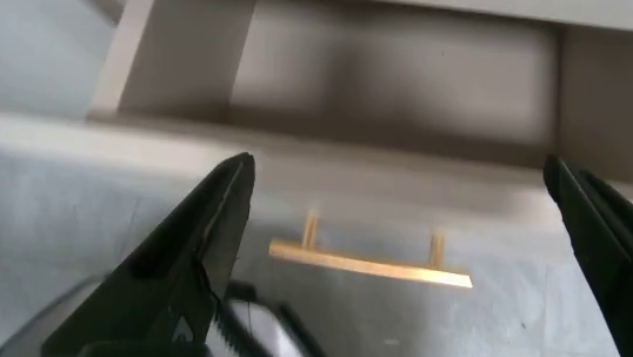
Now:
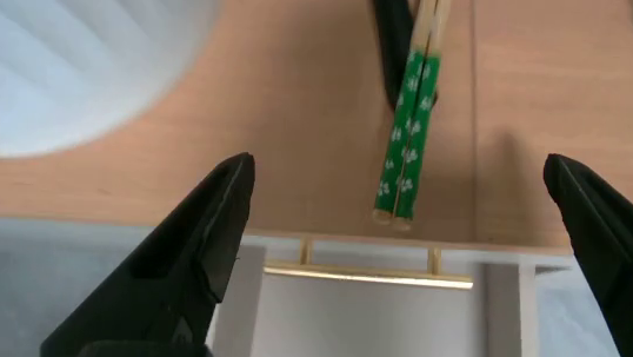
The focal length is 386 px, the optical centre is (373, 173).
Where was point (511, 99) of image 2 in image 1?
out of view
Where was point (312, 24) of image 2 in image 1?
out of view
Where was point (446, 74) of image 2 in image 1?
out of view
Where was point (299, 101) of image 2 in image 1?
out of view
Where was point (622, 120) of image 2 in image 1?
out of view
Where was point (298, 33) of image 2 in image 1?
out of view
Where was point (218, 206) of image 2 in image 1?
on the gripper
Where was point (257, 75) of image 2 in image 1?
out of view
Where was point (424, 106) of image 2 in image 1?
out of view
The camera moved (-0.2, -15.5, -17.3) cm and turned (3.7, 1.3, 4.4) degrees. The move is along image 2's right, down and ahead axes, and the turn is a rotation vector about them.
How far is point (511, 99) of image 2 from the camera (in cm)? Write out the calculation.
In image 1: out of view, so can't triangulate
Estimated depth ≈ 17.8 cm
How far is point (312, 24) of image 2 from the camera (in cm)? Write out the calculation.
In image 1: out of view, so can't triangulate
Estimated depth ≈ 18.9 cm
